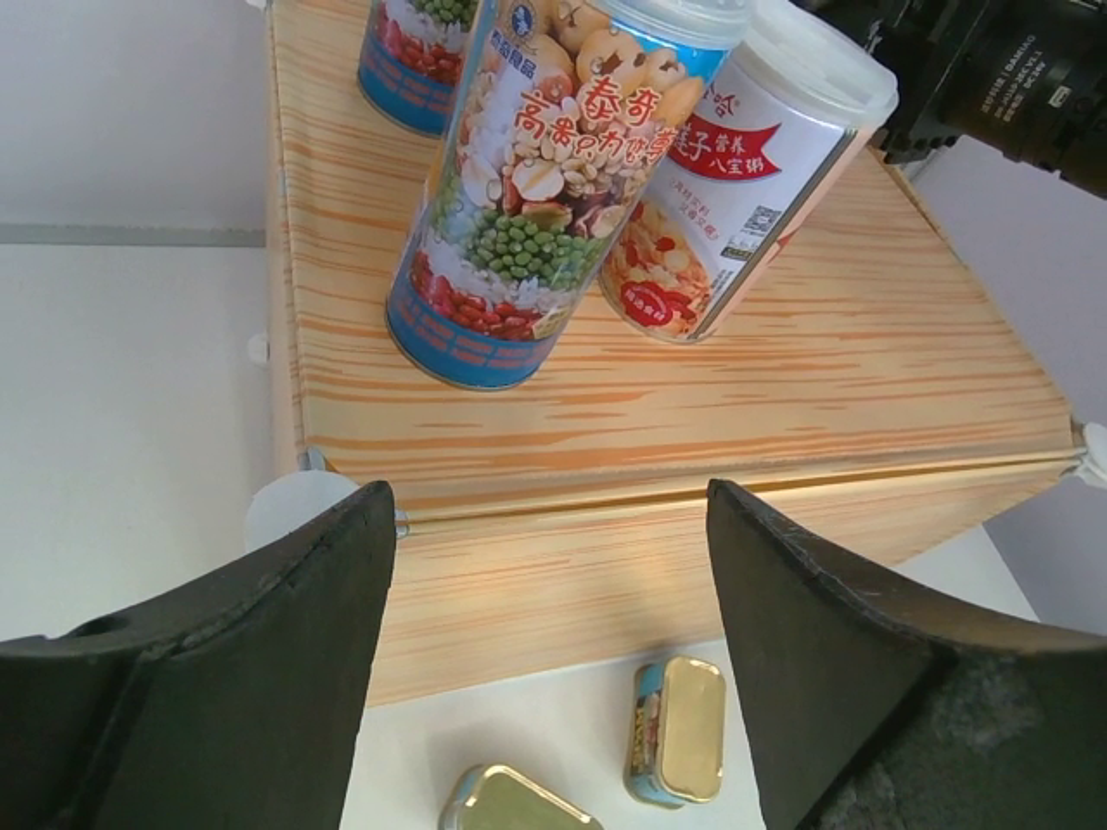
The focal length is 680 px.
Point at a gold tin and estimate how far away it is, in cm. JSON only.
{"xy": [493, 796], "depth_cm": 41.5}
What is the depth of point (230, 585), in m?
0.089
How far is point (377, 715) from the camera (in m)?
0.461
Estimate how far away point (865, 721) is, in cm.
7.6
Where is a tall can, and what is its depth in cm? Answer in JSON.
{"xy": [582, 90], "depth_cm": 15.7}
